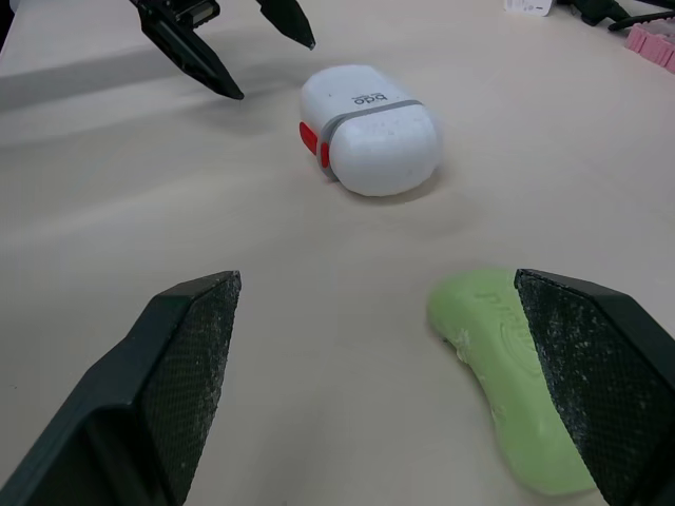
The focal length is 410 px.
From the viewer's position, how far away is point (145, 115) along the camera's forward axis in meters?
0.29

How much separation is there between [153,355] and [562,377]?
75mm

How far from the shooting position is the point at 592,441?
7.2 cm

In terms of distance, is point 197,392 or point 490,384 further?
point 490,384

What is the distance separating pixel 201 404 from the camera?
0.252ft

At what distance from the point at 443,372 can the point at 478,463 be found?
3.5 cm

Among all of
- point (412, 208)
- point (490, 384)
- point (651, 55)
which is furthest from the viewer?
point (651, 55)

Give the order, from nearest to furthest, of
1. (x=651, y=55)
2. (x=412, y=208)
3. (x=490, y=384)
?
(x=490, y=384) → (x=412, y=208) → (x=651, y=55)

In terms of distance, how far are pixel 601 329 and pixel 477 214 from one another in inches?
6.18

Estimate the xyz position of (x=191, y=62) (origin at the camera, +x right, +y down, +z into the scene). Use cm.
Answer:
(-9.5, -12.2, 25.9)

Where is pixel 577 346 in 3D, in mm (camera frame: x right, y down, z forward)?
(44, 17, 76)

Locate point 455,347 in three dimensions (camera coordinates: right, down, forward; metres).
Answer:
(0.046, 0.038, 0.166)

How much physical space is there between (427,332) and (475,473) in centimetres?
5.7

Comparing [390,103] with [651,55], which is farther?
[651,55]

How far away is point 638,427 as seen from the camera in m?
0.06

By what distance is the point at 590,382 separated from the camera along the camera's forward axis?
7.2 centimetres

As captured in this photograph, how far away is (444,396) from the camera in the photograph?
0.16m

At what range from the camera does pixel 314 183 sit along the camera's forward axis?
0.24 m

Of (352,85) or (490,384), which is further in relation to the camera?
(352,85)

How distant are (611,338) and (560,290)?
17mm

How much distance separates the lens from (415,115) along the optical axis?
0.23m

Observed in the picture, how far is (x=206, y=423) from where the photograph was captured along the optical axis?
0.08m

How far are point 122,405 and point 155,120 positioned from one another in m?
0.28
